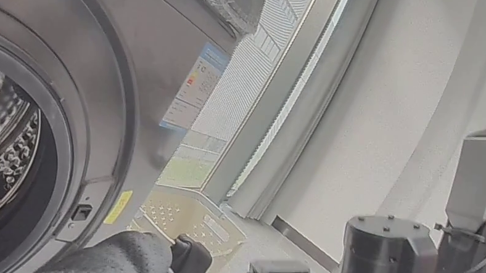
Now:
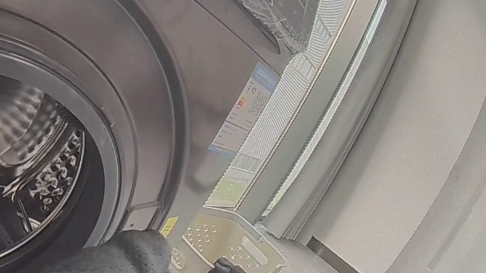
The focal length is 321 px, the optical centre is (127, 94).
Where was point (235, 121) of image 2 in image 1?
[186, 99]
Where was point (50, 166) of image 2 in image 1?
[12, 146]
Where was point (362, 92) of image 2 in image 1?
[325, 76]
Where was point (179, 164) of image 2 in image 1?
[131, 140]
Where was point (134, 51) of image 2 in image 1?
[82, 29]
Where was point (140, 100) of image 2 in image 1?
[90, 77]
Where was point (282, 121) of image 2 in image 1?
[247, 103]
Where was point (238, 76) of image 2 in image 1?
[187, 55]
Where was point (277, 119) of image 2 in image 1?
[242, 101]
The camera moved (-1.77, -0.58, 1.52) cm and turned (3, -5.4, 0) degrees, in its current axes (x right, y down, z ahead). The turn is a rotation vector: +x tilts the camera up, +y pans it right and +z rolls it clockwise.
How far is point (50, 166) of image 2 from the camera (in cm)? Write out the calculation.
Same point in image 1: (12, 146)
Lens distortion: too large to triangulate
Depth by eye: about 60.4 cm
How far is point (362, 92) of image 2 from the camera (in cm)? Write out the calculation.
Same point in image 1: (325, 76)
Lens distortion: too large to triangulate
Depth by eye: about 177.6 cm
